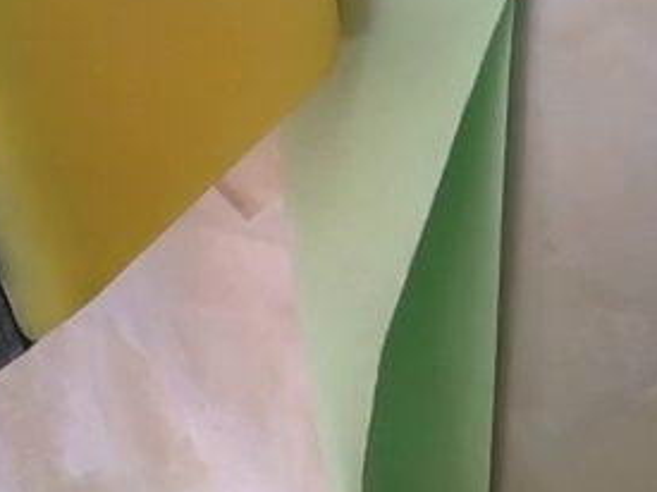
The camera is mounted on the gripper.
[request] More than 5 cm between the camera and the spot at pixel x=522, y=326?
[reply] Yes
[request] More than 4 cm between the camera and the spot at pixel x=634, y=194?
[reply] Yes
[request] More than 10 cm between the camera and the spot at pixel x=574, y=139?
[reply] No
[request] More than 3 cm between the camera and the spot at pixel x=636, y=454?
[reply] Yes
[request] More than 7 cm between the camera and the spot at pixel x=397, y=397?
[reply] Yes
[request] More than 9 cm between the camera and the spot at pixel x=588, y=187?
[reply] No
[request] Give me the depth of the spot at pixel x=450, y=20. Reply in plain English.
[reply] Looks like 8.0 cm.
